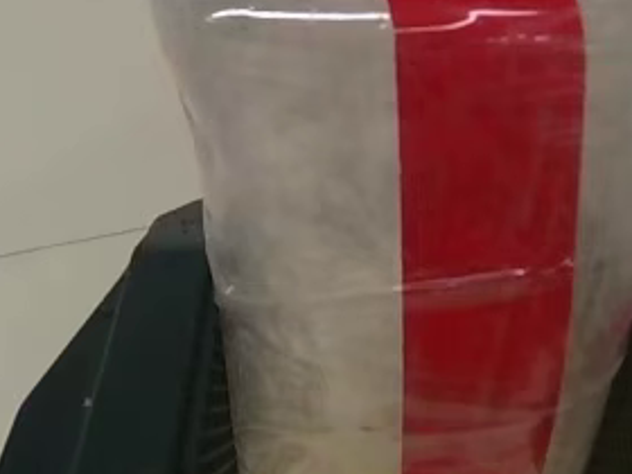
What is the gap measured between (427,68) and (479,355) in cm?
2.2

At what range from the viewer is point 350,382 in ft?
0.228

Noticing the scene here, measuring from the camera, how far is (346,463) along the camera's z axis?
0.074m

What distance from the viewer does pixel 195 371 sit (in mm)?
66

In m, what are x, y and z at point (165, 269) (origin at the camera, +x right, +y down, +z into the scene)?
(-0.012, 0.003, 0.075)

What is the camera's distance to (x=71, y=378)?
0.218 feet

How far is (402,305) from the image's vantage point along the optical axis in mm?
65

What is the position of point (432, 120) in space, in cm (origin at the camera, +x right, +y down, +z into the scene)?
(0.8, -0.8, 5.8)

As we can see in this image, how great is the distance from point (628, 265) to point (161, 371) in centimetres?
3.5

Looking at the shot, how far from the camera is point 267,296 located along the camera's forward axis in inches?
2.69

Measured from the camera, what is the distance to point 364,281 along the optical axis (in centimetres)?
6.5

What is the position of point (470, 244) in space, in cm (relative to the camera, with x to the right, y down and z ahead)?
(1.1, 0.0, 6.2)

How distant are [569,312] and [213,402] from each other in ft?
0.088

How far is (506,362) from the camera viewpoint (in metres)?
0.068

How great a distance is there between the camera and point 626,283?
6.8 cm

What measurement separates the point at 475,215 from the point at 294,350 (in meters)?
0.018
